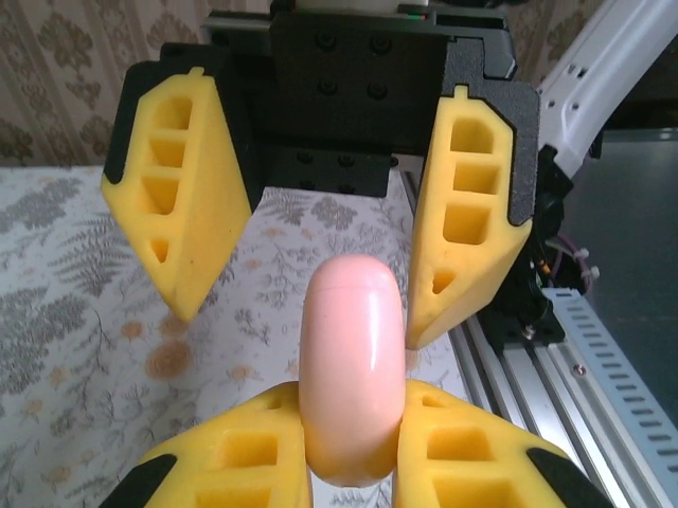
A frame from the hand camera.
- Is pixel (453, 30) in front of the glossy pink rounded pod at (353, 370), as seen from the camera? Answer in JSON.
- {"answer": false}
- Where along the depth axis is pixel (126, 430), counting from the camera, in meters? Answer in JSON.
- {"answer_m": 0.315}
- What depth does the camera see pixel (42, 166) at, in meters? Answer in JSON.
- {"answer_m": 0.665}
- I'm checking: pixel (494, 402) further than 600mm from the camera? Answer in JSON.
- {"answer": false}
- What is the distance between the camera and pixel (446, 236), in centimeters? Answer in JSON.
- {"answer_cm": 10.8}
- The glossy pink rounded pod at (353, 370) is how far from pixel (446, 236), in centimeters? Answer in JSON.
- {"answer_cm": 5.2}
